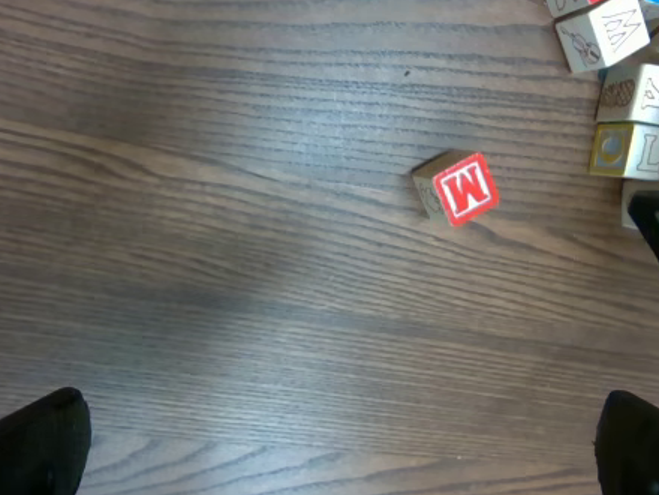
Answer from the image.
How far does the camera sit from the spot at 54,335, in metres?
I'd say 0.258 metres.

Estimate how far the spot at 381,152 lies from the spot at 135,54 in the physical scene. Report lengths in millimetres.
Estimated: 134 millimetres.

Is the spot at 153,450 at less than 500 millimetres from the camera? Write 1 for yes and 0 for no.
1

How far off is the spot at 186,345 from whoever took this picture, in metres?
About 0.273 metres.

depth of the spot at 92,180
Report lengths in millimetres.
Close to 245 millimetres.

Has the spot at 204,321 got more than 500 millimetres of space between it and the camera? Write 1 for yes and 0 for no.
0

